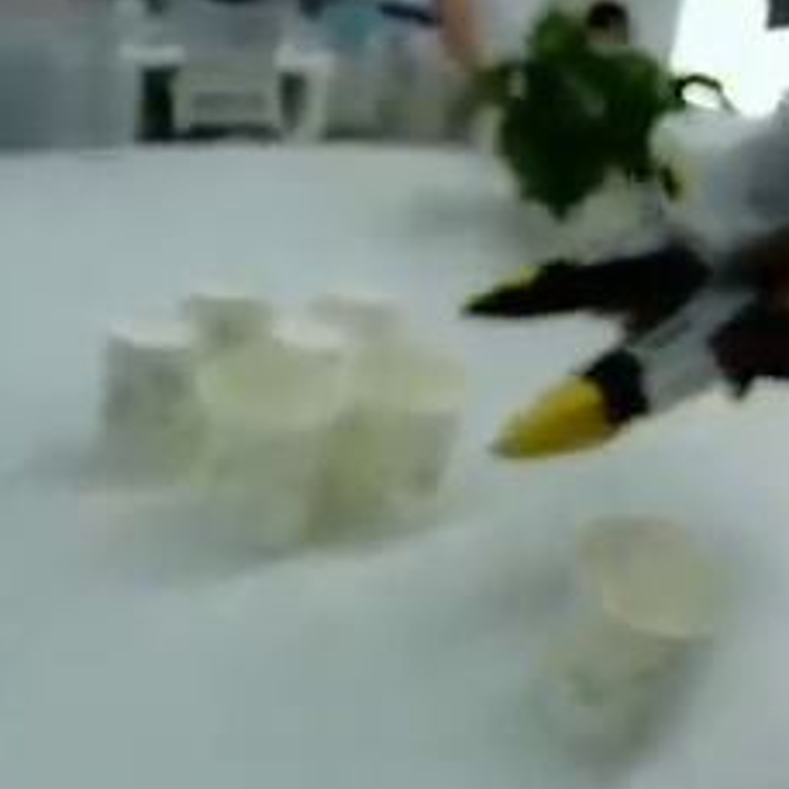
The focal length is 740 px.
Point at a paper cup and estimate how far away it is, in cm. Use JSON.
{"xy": [411, 387], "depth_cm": 37.5}
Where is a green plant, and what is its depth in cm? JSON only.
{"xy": [580, 105], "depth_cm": 79.8}
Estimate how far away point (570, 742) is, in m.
0.272
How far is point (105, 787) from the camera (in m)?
0.221
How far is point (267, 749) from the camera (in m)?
0.252
